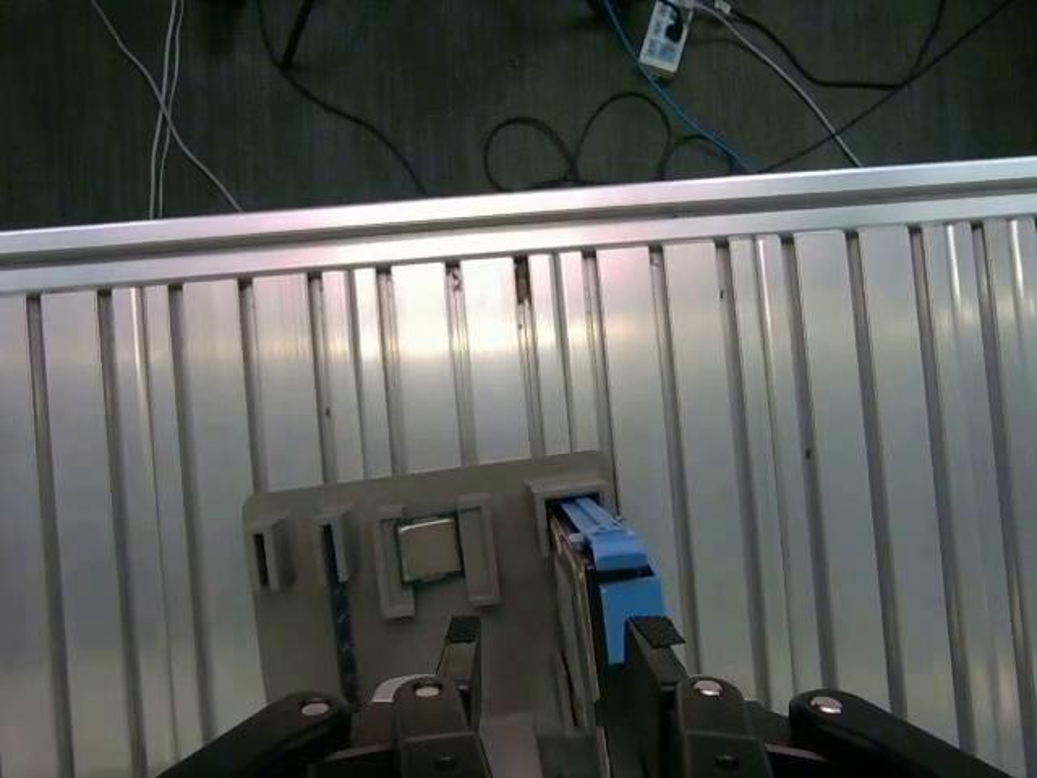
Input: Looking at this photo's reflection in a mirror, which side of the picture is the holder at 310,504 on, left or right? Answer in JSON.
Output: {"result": "right"}
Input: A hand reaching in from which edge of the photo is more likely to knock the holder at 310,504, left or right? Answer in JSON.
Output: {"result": "left"}
